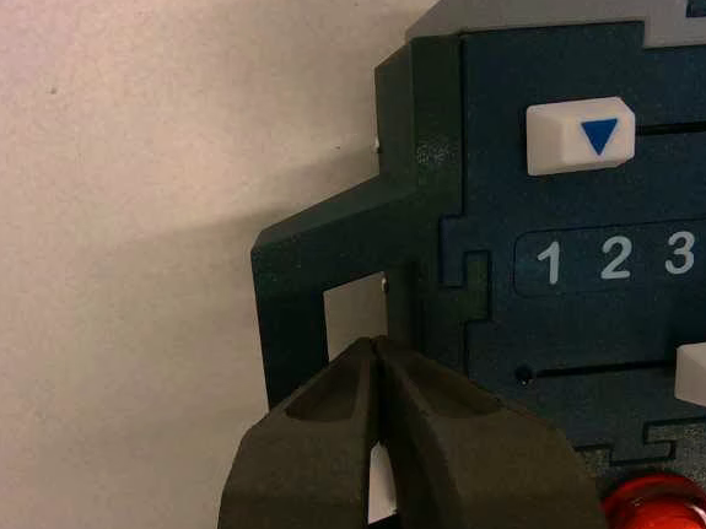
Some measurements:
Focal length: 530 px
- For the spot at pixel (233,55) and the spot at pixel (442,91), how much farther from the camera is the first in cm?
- 4.3cm
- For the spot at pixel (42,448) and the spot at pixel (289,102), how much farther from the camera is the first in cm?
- 2.5cm
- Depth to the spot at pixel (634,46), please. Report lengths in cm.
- 10.5cm
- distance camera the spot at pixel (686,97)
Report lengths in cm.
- 10.8cm
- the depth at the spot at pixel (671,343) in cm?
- 12.3cm
